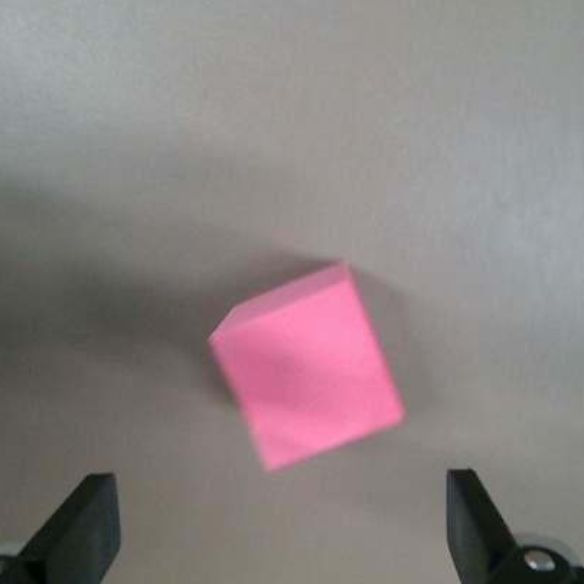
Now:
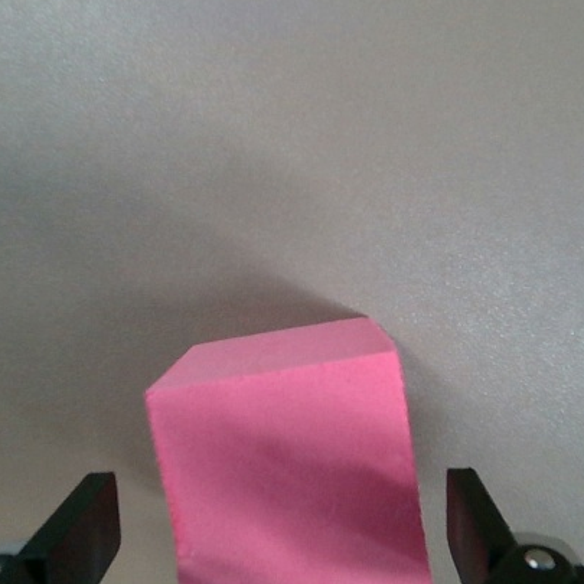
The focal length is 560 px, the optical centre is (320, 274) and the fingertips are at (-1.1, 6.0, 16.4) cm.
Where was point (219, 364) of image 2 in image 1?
[249, 313]
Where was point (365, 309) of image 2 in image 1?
[340, 255]
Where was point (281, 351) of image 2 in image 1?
[285, 296]
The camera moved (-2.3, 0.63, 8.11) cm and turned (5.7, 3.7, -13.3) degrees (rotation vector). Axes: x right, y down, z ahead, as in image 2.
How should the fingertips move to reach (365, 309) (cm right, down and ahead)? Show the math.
Same point in image 1: (340, 255)
Lens distortion: small
Without the rotation = (340, 255) rotated by (-5.7, -3.7, 13.3) degrees = (302, 311)
Disparity in x = 302 − 365 = -63 px
Pixels from centre = 302 − 320 = -18 px
Depth = (focal length × move right − pixels from centre × move ahead) / disparity = (560 × (-2.3) − (-18) × 8.11) / (-63) = (-1288 − (-145.98)) / (-63) = -1142.02 / (-63) = 18.1 cm
Right of the camera = (x − centre x) × depth / focal length = (365 − 320) × 18.1 / 560 = 1.5 cm
Down from the camera = (y − centre y) × depth / focal length = (309 − 274) × 18.1 / 560 = 1.1 cm
Offset = (right, down, depth) − fingertips = (1.5, 1.1, 18.1) − (-1.1, 6.0, 16.4) = (2.6, -4.9, 1.7) cm
Between the fingers? no
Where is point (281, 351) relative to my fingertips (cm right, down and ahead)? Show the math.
Same point in image 1: (285, 296)
Lens distortion: small
Without the rotation = (285, 296) rotated by (-5.7, -3.7, 13.3) degrees = (238, 339)
Disparity in x = 238 − 281 = -43 px
Pixels from centre = 238 − 320 = -82 px
Depth = (focal length × move right − pixels from centre × move ahead) / disparity = (560 × (-2.3) − (-82) × 8.11) / (-43) = (-1288 − (-665.02)) / (-43) = -622.98 / (-43) = 14.5 cm
Right of the camera = (x − centre x) × depth / focal length = (281 − 320) × 14.5 / 560 = -1.0 cm
Down from the camera = (y − centre y) × depth / focal length = (351 − 274) × 14.5 / 560 = 2.0 cm
Offset = (right, down, depth) − fingertips = (-1.0, 2.0, 14.5) − (-1.1, 6.0, 16.4) = (0.1, -4.0, -1.9) cm
Between the fingers? no
